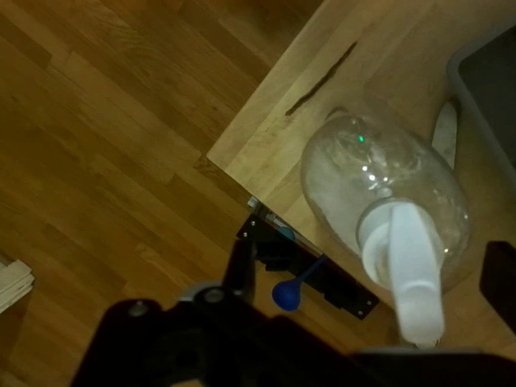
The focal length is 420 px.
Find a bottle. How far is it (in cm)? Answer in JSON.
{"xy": [385, 197], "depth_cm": 18.0}
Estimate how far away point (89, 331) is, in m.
1.692
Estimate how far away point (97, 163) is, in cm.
142.0
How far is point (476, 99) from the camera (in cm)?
34.5
